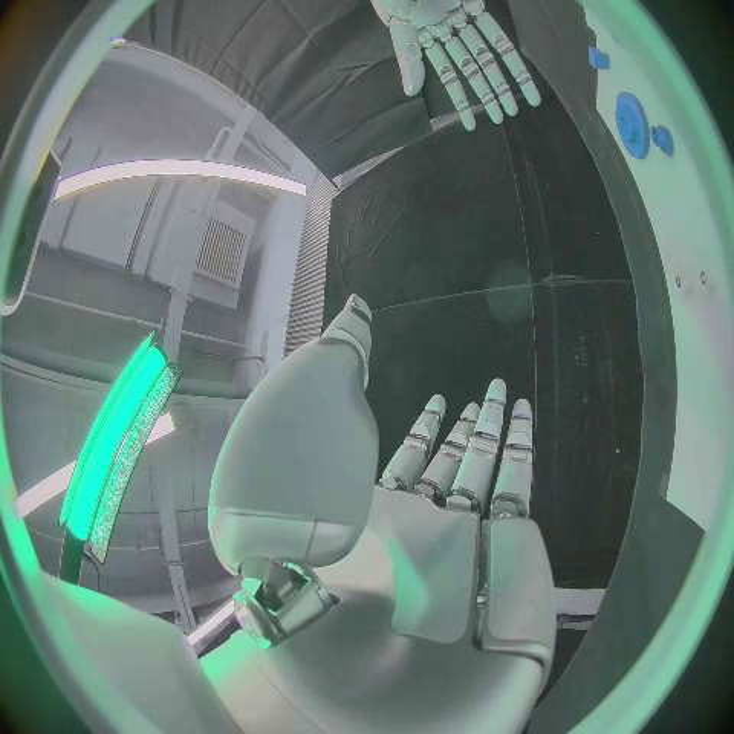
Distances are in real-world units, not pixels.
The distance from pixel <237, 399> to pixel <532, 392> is 2.045 meters.
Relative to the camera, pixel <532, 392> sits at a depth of 0.498 meters.
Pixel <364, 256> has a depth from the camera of 0.994 meters.
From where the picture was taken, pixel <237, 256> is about 1.810 meters away.
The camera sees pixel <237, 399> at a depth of 1.654 meters.
